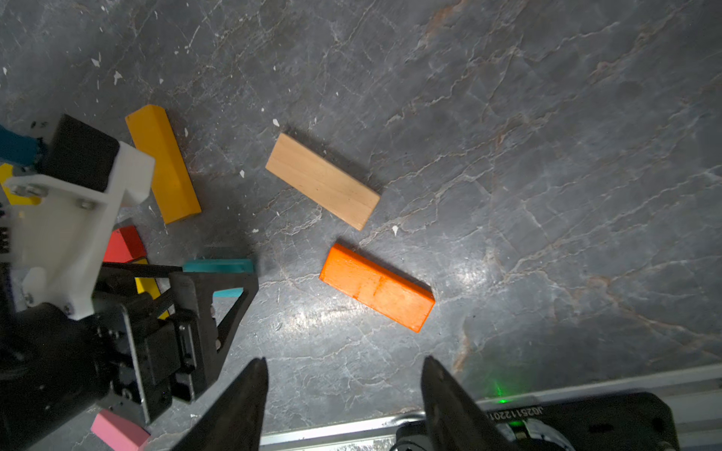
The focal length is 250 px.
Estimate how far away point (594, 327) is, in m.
0.19
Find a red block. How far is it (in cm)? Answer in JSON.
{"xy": [126, 249], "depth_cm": 23.6}
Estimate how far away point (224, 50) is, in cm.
20.7
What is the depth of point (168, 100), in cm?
22.2
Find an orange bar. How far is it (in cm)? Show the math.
Position in the image: (399, 299)
Edges: (326, 260), (428, 315)
Apparent size = sqrt((428 - 326)**2 + (315 - 260)**2) = 116 px
Actual size ~ 8.9 cm
Depth = focal length * actual size / apparent size = 250 * 8.9 / 116 = 19.2 cm
